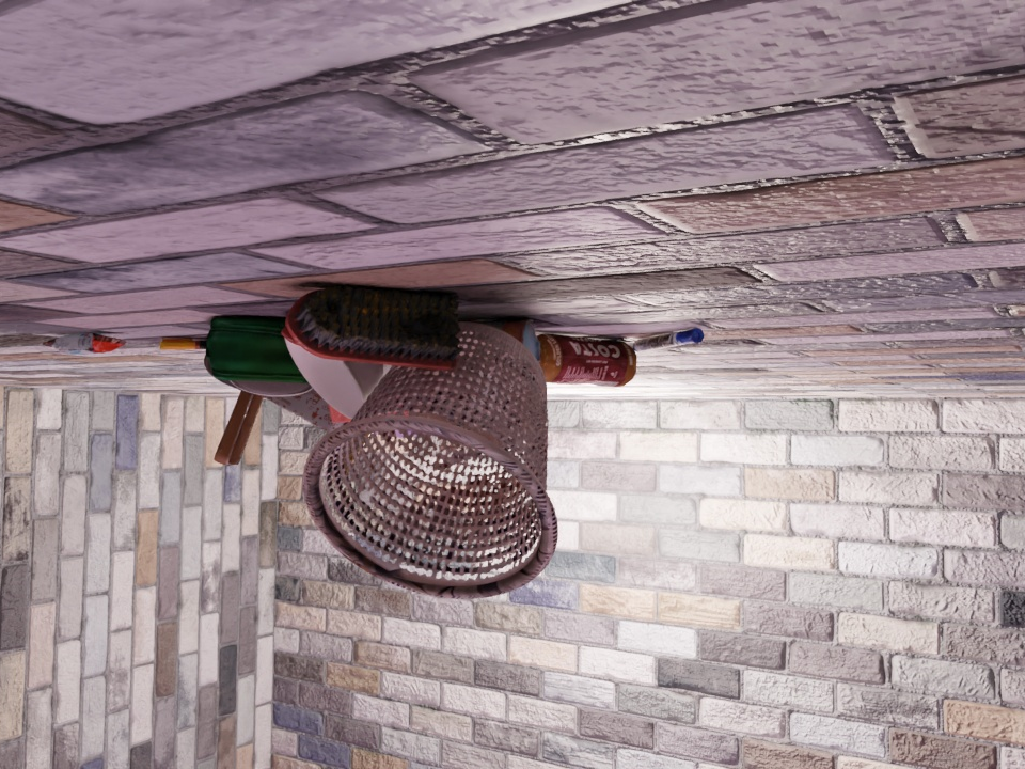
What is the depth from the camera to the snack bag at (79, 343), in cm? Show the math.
Edges: (42, 343), (125, 343)
Physical size across the view ≈ 10.3 cm
Size in the image = 125 - 42 = 83 px
Focal length ≈ 980 px
Depth = focal length × physical size / size in the image = 980 × 10.3 / 83 = 121.6 cm
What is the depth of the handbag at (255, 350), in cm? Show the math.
Edges: (205, 364), (295, 365)
Physical size across the view ≈ 9.7 cm
Size in the image = √((295 - 205)² + (365 - 364)²) = 90 px
Depth = focal length × physical size / size in the image = 980 × 9.7 / 90 = 105.6 cm
